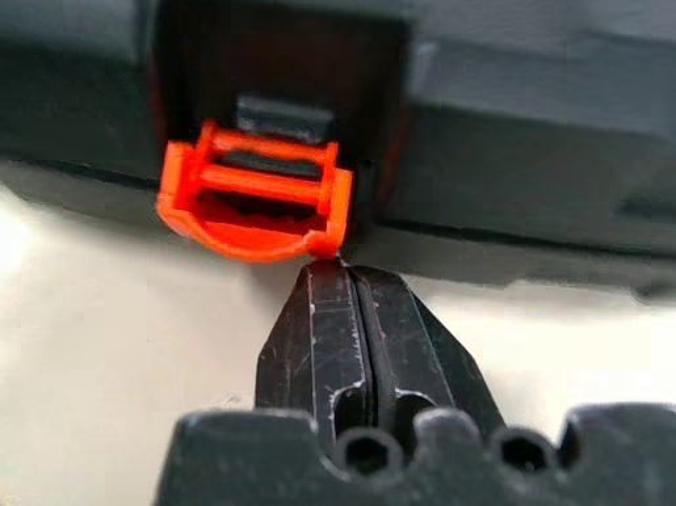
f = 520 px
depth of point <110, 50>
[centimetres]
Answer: 5.9
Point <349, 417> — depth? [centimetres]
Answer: 6.3
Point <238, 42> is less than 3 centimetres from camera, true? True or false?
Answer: false
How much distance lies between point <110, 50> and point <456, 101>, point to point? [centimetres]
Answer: 4.0
